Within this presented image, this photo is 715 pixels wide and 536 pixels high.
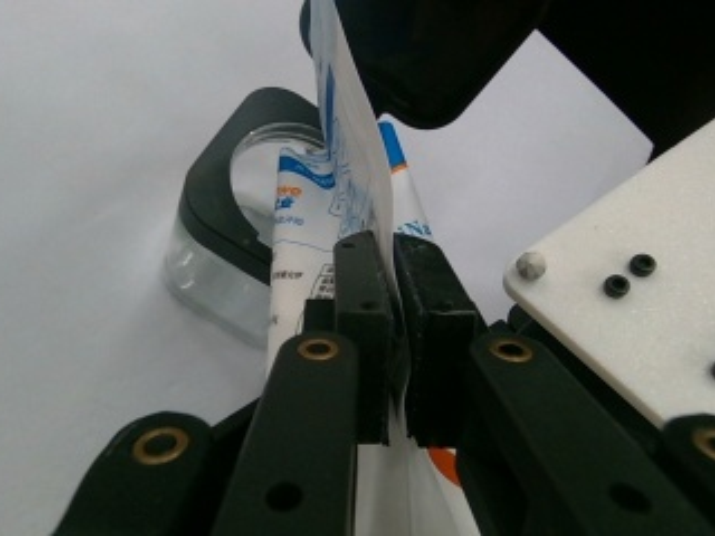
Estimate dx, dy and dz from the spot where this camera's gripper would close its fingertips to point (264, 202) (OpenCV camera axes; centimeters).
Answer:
(-3.8, -3.0, 5.6)

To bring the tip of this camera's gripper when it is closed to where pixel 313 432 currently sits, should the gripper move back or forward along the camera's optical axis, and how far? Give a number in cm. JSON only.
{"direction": "back", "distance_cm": 5.6}

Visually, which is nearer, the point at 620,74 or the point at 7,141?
the point at 7,141

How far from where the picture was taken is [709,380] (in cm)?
9.1

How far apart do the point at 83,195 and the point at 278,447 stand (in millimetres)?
210

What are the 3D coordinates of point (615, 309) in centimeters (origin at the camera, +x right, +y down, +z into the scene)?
(5.1, 0.8, 9.9)

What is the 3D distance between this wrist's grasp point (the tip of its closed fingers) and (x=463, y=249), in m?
0.212

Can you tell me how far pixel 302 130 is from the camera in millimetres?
187

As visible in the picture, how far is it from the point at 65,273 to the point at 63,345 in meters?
0.032

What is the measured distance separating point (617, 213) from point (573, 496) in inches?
3.01

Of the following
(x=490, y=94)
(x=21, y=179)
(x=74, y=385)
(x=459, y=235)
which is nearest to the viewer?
(x=74, y=385)

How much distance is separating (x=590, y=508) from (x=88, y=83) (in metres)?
0.279

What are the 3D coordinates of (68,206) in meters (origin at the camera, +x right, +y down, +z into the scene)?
(-0.132, -0.028, 0.214)

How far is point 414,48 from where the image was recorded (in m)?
0.180

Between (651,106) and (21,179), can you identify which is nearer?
(21,179)

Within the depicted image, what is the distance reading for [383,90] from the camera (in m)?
0.194

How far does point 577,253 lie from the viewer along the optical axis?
10.5 cm

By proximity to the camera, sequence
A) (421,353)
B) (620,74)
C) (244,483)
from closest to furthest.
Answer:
(244,483)
(421,353)
(620,74)

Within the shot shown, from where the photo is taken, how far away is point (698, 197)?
0.106m

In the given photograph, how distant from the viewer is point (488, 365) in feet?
0.232

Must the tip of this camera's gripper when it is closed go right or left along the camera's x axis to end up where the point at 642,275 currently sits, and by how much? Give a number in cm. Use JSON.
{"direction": "right", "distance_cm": 5.3}

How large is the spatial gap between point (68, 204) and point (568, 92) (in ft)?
1.396

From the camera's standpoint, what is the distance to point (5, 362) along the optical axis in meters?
0.180

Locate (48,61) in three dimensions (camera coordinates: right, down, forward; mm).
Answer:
(-158, -105, 236)

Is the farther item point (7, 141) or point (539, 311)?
point (7, 141)

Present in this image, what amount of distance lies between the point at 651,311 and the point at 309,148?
132 millimetres

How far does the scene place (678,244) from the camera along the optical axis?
0.102 metres
